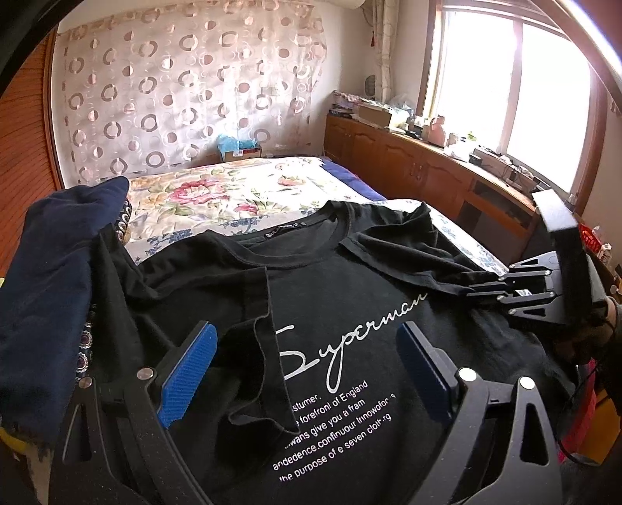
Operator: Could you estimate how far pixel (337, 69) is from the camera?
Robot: 164.4 cm.
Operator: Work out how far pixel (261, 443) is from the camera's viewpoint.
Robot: 11.6 cm.
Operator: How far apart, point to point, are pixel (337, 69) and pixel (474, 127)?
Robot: 128.0 cm.
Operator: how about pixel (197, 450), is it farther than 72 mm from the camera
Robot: Yes.
